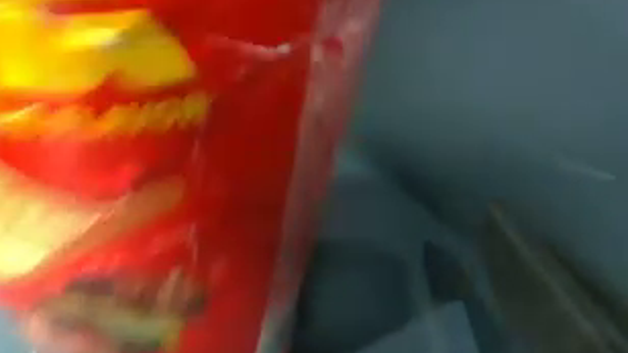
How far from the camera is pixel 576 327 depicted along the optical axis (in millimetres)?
98

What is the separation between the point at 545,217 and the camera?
0.228 metres

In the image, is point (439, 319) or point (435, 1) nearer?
point (439, 319)

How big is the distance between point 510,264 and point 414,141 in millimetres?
125

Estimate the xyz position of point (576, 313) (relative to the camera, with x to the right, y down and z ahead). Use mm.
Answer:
(35, 19, 99)

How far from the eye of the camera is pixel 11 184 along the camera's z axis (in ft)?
0.256

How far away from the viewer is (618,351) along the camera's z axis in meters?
0.093

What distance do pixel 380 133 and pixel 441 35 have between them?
56mm

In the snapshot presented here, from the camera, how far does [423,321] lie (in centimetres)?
19.9

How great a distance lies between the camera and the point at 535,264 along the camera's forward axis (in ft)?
0.363

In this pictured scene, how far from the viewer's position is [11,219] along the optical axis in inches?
3.27

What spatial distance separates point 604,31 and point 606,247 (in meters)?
0.099

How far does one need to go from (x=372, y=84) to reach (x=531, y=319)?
14.9cm

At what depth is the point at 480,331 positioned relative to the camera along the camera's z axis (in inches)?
7.88

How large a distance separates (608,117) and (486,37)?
51 mm

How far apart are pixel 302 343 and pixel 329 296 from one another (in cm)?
1.7

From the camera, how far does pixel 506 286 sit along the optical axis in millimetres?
120

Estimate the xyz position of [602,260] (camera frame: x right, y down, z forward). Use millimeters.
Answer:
(86, 26, 224)

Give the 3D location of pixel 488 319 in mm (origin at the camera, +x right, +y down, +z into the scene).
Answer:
(49, 42, 203)
